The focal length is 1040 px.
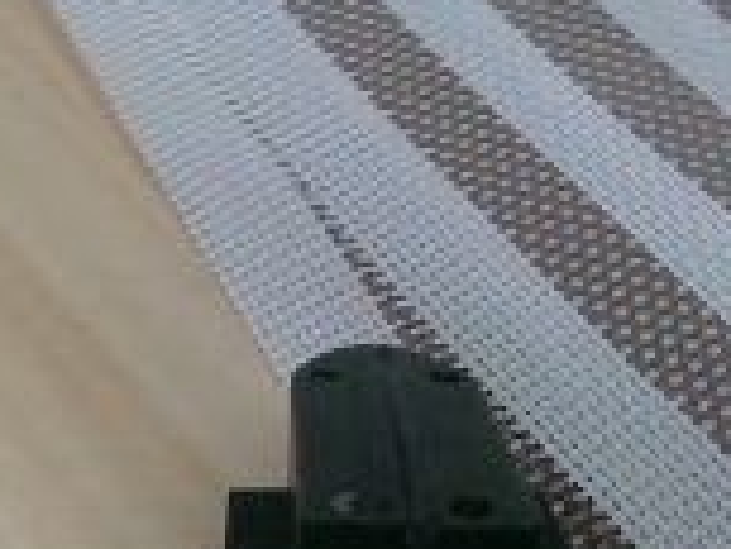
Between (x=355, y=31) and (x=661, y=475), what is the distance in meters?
0.07

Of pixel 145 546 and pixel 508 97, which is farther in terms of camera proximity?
pixel 508 97

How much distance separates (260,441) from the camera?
118mm

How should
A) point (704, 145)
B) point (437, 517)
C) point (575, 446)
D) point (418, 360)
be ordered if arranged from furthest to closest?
point (704, 145) > point (575, 446) > point (418, 360) > point (437, 517)

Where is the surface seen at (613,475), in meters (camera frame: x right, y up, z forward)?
(0.027, -0.022, 0.117)

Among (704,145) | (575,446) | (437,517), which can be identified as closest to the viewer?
(437,517)

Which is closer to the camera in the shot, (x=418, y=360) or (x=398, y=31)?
(x=418, y=360)

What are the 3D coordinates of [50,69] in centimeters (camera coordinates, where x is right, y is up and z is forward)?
(-4.4, 2.9, 14.4)

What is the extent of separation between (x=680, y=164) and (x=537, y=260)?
0.02 metres

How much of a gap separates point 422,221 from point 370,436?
0.172 ft

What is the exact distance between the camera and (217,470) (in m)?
0.12

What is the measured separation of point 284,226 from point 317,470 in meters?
0.06

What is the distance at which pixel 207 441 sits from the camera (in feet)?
0.39

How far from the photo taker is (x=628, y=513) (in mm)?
114

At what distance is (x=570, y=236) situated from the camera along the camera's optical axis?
0.431ft

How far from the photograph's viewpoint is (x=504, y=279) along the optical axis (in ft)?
0.42

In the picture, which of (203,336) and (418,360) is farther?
(203,336)

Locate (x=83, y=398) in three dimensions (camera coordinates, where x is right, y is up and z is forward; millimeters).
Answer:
(-34, -15, 120)

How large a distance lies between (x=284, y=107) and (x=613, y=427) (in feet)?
0.20

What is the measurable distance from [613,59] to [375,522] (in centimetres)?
9.1

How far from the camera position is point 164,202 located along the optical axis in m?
0.13

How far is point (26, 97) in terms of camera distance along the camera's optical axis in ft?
0.47

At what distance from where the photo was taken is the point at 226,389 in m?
0.12
